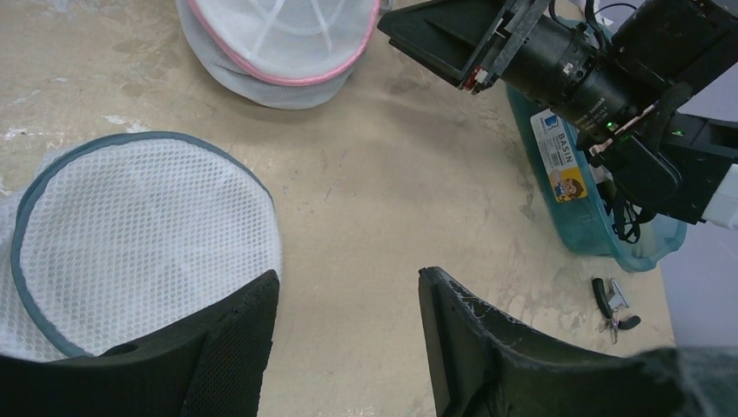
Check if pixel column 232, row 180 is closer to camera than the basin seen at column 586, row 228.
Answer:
yes
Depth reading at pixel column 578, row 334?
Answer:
about 51.2 centimeters
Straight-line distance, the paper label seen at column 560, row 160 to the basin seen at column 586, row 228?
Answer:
about 9.7 centimeters
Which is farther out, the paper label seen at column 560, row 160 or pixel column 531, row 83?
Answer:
the paper label seen at column 560, row 160
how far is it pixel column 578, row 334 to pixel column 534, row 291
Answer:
about 10.0 centimeters
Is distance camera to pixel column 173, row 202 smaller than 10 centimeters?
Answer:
no
